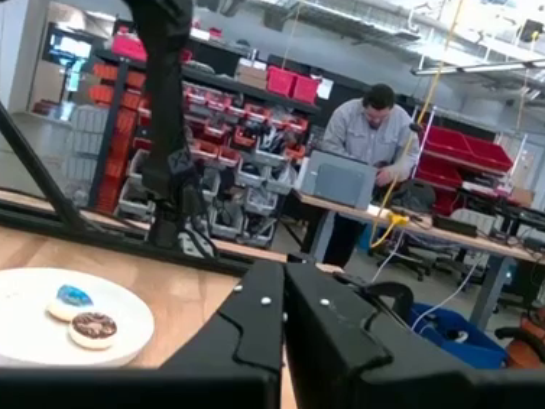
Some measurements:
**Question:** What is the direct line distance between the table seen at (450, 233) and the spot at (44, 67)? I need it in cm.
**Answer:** 392.7cm

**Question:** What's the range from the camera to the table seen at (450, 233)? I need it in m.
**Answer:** 2.451m

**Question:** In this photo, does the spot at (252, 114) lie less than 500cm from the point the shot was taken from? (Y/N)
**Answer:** Y

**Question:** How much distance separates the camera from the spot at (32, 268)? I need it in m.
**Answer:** 0.521m

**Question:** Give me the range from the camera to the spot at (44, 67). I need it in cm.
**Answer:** 432.2cm

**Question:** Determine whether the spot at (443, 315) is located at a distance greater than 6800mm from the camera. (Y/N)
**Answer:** N

